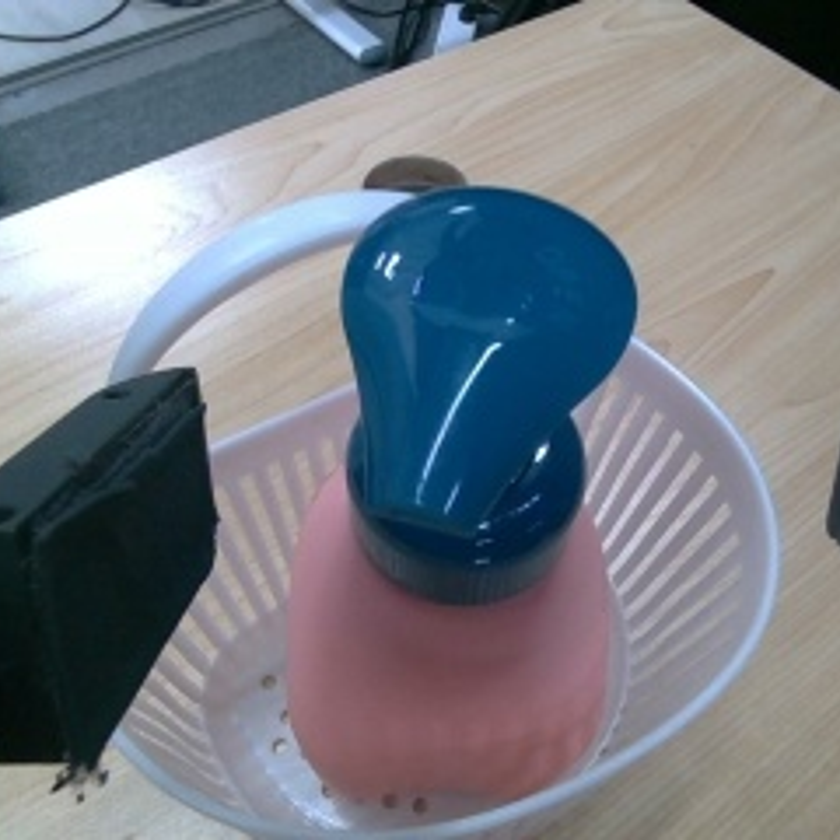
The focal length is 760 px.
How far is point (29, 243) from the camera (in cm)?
31.5
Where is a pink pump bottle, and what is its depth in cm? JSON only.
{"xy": [446, 659], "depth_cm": 12.5}
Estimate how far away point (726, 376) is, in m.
0.300
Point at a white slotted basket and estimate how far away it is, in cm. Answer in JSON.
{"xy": [680, 498], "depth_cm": 18.5}
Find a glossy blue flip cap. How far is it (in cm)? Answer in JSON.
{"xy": [488, 285], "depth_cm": 7.8}
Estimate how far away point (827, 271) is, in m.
0.339
